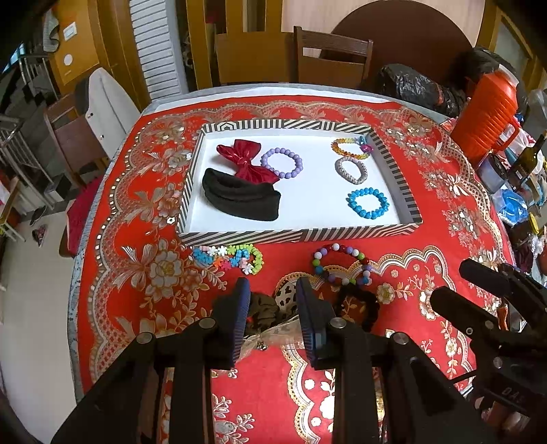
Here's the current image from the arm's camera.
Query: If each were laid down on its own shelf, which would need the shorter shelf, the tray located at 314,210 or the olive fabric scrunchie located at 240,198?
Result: The olive fabric scrunchie.
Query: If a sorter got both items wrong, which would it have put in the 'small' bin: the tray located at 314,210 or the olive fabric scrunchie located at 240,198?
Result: The tray.
